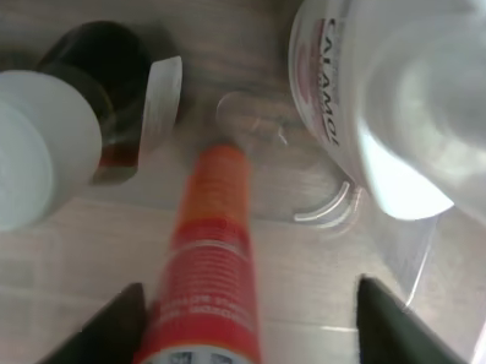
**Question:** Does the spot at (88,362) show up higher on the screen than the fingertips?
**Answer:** No.

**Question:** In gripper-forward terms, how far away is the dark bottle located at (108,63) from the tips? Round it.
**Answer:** Roughly 4 cm.

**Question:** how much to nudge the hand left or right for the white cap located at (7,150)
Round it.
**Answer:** Left by 4 cm.

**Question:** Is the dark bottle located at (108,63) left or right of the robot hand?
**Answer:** Left.

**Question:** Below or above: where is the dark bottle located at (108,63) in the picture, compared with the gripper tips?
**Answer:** Above.

